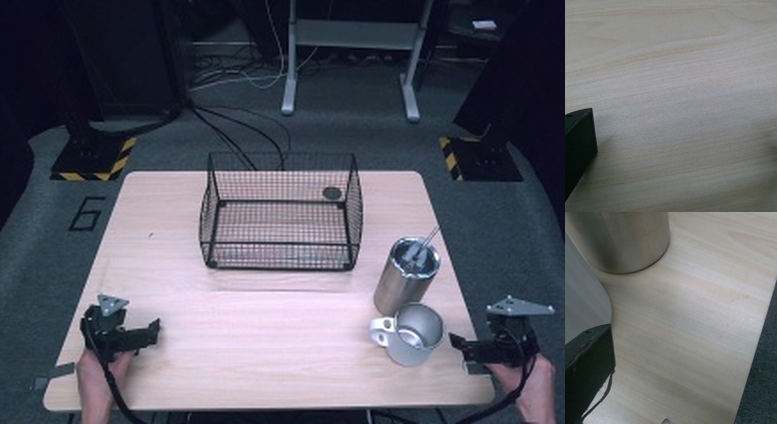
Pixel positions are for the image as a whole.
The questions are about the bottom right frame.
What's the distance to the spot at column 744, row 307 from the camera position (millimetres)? 156mm or so.
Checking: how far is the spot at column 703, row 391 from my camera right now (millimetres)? It's roughly 133mm from the lens.
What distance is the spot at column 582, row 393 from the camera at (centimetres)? Around 6.8cm.
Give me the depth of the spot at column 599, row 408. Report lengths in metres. Roughly 0.136m from the viewpoint.
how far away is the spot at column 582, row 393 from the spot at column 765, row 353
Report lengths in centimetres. roughly 79.7cm
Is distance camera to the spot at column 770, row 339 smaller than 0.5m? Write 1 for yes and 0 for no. 0
